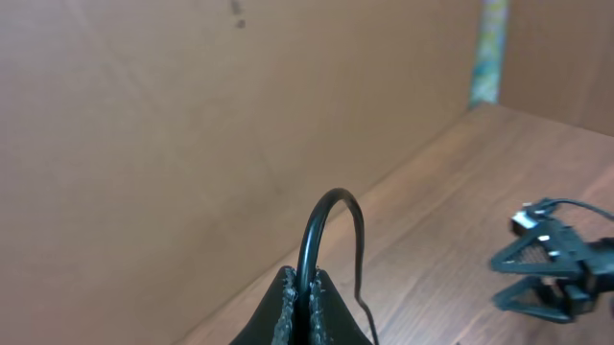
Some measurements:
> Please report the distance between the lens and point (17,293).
460 mm
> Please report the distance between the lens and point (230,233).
649 mm
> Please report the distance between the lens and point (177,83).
464 mm
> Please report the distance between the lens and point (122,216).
500 mm
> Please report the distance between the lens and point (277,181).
662 mm
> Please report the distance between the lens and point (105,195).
470 mm
